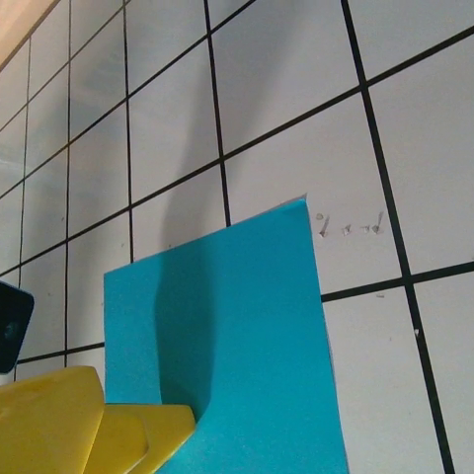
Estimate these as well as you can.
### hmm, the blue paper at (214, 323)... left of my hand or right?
left

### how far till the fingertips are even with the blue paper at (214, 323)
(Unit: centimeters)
12.0

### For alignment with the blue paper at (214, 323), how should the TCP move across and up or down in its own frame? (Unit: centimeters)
left 4.2; down 7.6

